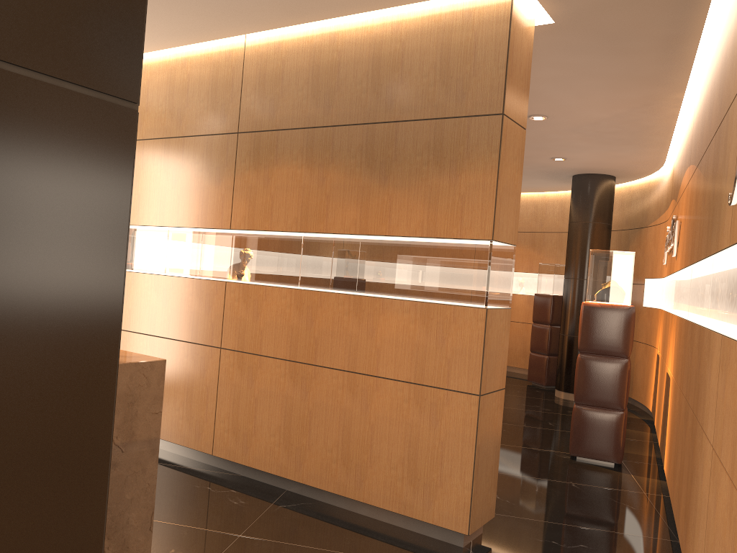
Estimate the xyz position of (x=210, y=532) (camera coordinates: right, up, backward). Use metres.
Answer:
(-0.93, -1.51, -3.77)

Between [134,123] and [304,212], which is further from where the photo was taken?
[304,212]

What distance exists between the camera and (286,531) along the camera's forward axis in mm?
3877

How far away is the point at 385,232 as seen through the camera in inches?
164

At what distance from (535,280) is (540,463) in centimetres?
615

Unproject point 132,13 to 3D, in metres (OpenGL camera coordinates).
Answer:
(-0.34, 0.38, -0.91)

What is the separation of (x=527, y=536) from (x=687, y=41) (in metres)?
3.42

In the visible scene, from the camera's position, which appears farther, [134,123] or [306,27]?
[306,27]

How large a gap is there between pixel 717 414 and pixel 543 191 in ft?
29.1

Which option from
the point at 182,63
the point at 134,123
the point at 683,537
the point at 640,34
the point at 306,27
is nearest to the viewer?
the point at 134,123

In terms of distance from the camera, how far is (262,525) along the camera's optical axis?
3.92 metres

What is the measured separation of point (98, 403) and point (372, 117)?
3.59m

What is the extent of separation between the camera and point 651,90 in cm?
532

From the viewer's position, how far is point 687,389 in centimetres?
418

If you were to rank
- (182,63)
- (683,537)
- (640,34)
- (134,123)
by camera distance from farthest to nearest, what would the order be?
(182,63), (640,34), (683,537), (134,123)

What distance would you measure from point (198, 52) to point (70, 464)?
4892mm

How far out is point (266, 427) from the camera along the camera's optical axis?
4643 millimetres

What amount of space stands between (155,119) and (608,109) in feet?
13.5

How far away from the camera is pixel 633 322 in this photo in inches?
232

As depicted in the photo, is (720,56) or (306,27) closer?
(720,56)

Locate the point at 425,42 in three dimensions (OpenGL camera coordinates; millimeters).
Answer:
(364, 1490, -4060)

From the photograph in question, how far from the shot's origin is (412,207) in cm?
407

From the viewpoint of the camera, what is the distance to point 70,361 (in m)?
0.87
